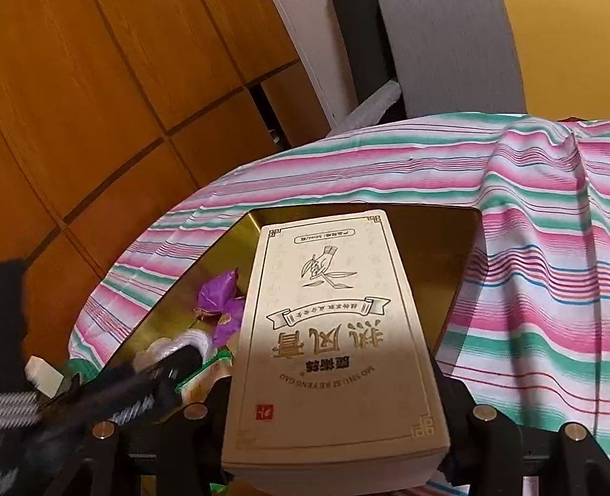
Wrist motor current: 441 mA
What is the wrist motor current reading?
The wrist motor current reading is 441 mA.
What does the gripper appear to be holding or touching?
It appears to be holding a cream-coloured box with Chinese writing on it.
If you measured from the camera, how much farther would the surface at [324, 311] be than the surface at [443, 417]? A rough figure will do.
That's about 32 millimeters.
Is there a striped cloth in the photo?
Yes, there is.
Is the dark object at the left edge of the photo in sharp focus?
No, the dark object at the left edge looks blurry.
